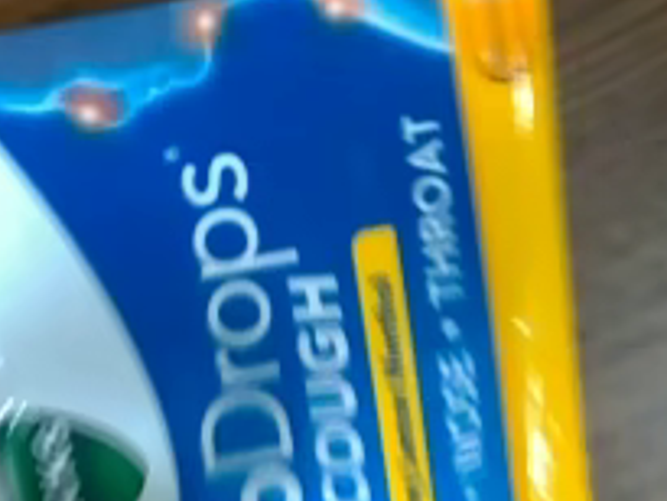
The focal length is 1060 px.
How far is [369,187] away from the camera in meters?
0.131

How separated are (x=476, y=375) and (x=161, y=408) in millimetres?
39

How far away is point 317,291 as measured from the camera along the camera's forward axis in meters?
0.130

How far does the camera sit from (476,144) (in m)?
0.133

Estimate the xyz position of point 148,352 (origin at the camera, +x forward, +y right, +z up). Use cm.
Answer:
(12.7, -2.3, -1.3)

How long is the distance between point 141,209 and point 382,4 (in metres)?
0.038

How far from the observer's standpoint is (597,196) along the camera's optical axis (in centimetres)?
17.2

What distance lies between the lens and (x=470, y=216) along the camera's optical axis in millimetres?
133

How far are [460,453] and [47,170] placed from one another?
6.2cm

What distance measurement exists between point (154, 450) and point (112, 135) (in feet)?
0.128

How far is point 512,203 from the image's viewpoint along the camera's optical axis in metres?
0.135

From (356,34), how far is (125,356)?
48mm

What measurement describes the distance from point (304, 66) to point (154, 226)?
0.086ft

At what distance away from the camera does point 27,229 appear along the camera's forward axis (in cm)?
12.3

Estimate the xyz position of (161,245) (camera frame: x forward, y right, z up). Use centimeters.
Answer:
(12.6, -2.1, 0.1)

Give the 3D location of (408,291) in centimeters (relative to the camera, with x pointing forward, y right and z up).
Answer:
(13.2, 0.9, -0.5)

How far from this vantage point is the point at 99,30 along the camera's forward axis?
0.407ft

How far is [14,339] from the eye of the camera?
0.406ft
